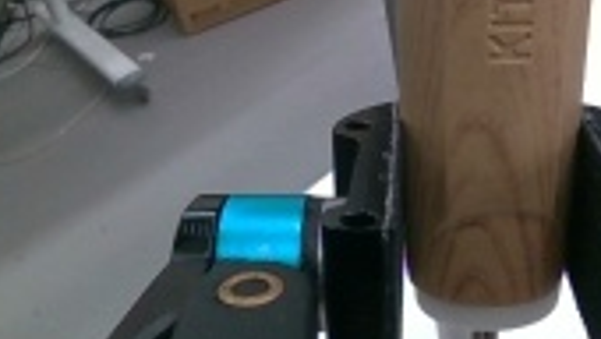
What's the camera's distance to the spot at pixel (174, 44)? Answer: 190.1 cm.
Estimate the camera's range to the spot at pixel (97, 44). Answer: 182.5 cm.
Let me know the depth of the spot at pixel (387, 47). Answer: 174.2 cm.
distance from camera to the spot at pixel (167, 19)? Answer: 199.0 cm.
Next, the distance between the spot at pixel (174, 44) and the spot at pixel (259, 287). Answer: 187.9 cm.
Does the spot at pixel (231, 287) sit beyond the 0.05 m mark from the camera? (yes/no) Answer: Yes.
